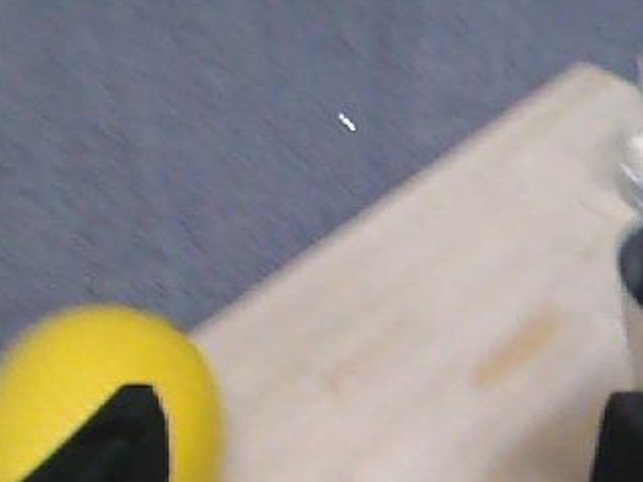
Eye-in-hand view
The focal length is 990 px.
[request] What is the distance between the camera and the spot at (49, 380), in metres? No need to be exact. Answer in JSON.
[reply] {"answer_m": 0.26}
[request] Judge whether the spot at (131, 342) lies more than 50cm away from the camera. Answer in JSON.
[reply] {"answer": false}
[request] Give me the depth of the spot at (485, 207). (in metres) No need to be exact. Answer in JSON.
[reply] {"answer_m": 0.42}
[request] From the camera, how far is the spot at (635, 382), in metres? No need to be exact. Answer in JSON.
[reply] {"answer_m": 0.24}
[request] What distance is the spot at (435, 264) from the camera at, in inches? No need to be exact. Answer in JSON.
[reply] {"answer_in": 15}
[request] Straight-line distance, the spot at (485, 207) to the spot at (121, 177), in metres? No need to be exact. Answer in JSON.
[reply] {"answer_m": 0.17}
